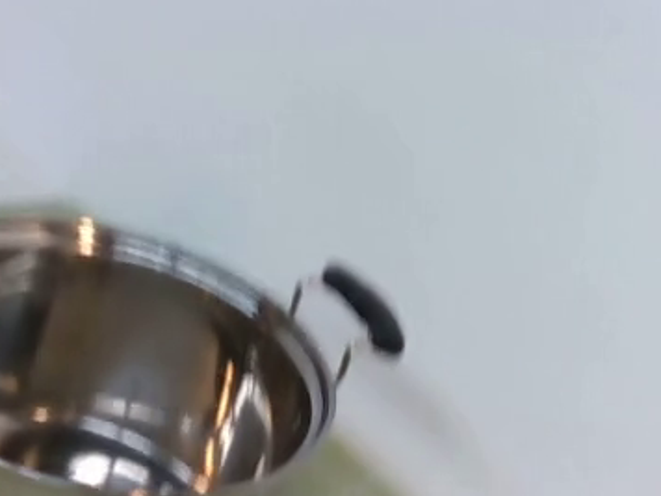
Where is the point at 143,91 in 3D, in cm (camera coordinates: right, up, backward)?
(-13.9, 11.7, -86.8)

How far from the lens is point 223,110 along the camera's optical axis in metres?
0.815

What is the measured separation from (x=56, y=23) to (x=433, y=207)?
15.15 inches

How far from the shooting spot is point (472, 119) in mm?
664

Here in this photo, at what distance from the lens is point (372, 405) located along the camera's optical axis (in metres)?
0.765

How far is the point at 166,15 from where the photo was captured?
0.838 metres

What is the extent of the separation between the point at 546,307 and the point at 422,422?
0.133 m

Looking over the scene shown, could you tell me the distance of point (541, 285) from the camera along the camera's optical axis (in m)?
0.653

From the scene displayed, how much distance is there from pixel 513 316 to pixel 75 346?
0.254 meters

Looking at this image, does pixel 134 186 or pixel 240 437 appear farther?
pixel 134 186

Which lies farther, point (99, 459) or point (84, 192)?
point (84, 192)

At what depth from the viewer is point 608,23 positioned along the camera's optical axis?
0.589 meters

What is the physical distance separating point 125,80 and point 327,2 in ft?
0.722

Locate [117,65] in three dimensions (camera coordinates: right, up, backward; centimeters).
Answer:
(-16.1, 13.8, -88.2)

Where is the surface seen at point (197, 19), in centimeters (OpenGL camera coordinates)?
(-9.3, 16.1, -81.5)

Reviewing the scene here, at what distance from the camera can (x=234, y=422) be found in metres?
0.633

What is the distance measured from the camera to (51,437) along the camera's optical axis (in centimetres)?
63.9

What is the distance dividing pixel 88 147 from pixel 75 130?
19 mm

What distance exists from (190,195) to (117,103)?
0.099 metres

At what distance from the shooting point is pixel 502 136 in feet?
2.134

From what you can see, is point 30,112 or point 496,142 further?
point 30,112
